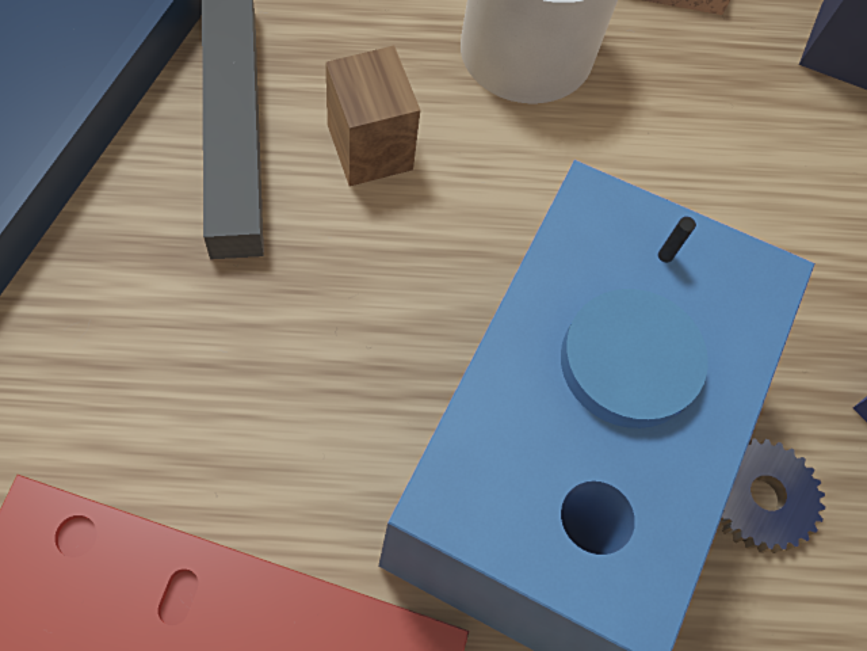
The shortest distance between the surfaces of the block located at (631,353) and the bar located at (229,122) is 0.09 m.
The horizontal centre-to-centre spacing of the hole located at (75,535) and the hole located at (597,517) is 0.15 m.
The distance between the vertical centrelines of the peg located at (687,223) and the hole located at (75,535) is 0.19 m.
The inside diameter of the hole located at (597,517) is 0.02 m.
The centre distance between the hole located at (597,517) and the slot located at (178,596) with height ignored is 0.12 m.
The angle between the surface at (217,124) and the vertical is 90 deg.
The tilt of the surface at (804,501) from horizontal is 0 deg.
